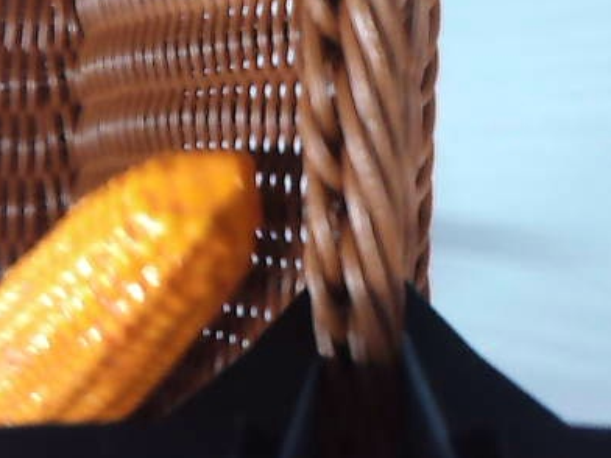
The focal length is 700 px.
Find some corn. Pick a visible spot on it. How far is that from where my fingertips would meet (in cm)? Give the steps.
Where the fingertips would meet: pixel (364, 322), depth ≈ 12.3 cm
Corn: pixel (89, 304), depth ≈ 16.7 cm
Forward = object depth − fingertip depth = 16.7 − 12.3 = 4.4 cm
Right of the fingertips ≈ -6.5 cm
Down from the fingertips ≈ 0.6 cm
Total distance = √(forward² + right² + down²) = √(4.4² + (-6.5)² + 0.6²) = 7.9 cm
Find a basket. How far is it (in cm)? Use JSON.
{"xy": [161, 16], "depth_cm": 22.4}
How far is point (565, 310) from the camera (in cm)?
27.1
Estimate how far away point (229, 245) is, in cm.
17.5
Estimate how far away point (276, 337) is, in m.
0.10
